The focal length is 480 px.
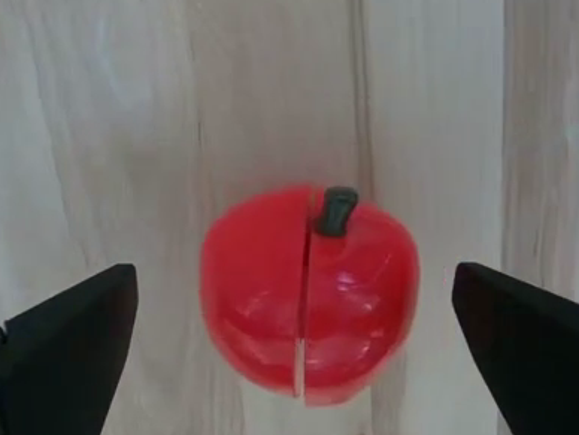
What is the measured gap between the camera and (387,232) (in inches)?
4.33

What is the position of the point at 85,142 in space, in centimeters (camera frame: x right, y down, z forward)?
(-6.0, -2.2, 13.7)

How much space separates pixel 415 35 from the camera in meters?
0.14

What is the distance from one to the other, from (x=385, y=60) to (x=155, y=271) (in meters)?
0.09

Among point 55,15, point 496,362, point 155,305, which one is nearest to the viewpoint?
point 496,362

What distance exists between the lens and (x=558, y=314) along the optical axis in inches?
3.26

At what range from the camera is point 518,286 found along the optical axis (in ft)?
0.32

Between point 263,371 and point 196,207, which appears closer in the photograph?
point 263,371

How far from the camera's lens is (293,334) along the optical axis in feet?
0.33

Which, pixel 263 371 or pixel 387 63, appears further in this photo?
pixel 387 63

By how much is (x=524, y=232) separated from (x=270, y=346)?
0.10 meters

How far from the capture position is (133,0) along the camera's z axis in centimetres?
12.9

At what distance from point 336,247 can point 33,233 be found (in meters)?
0.10

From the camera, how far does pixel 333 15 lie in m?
0.14

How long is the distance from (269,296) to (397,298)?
0.03m

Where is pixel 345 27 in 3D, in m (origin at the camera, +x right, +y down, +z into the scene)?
(0.016, -0.054, 0.137)

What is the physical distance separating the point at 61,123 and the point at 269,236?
74 mm

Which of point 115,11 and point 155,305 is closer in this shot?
point 115,11

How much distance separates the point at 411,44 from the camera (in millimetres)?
140

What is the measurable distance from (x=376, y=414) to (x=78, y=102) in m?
0.14

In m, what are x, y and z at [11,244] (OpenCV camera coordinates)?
(-0.085, 0.008, 0.142)

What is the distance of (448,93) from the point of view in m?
0.14

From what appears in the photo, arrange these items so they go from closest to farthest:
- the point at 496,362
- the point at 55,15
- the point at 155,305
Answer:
the point at 496,362
the point at 55,15
the point at 155,305
